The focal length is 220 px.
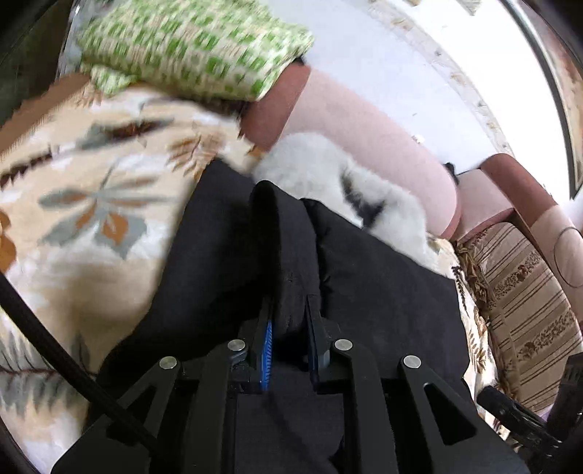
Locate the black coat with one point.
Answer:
(284, 237)

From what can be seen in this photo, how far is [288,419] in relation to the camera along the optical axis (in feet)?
0.43

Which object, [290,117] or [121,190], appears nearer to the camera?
[121,190]

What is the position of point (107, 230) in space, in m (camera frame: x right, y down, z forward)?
(-0.180, -0.012, 0.166)

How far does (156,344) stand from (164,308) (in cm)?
2.8

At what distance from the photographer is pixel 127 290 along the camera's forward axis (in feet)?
0.48

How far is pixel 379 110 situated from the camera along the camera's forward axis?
53.8cm

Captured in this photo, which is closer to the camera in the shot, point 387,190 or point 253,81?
point 253,81

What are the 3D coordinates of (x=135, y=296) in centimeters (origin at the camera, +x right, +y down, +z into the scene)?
(-12.7, 4.3, 14.8)

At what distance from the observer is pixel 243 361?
69mm

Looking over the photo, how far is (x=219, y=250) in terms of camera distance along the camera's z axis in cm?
17.4

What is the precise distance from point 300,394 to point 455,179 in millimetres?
995

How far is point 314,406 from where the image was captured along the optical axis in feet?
0.49

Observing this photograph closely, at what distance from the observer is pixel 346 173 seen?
0.37 meters

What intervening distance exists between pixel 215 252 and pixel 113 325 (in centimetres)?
10.6

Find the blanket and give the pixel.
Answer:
[84,204]

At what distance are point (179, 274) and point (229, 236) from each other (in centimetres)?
5.2

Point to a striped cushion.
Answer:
[525,306]

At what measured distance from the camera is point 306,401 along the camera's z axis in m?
0.15

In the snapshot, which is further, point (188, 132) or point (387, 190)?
point (387, 190)
